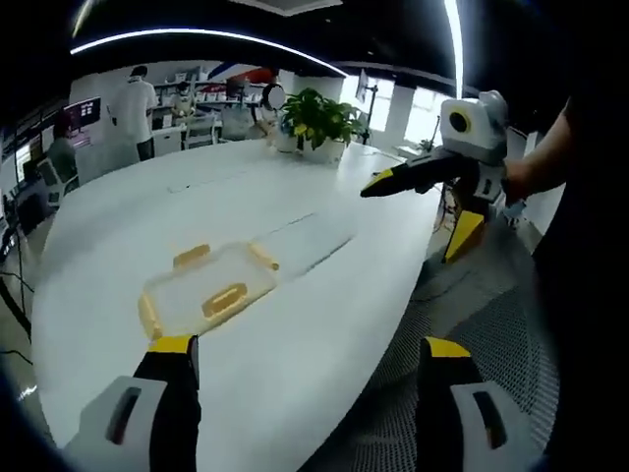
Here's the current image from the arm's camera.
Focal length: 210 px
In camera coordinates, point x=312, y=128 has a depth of 734 millimeters.
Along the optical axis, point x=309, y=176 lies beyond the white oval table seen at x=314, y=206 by 188 millimeters.
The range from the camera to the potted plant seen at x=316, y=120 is 734 millimeters.
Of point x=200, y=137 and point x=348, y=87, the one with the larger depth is point x=348, y=87.
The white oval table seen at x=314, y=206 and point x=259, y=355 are 367 millimeters apart.
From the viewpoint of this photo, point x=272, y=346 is 203 millimeters away.
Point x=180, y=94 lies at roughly 3250 millimeters from the camera.
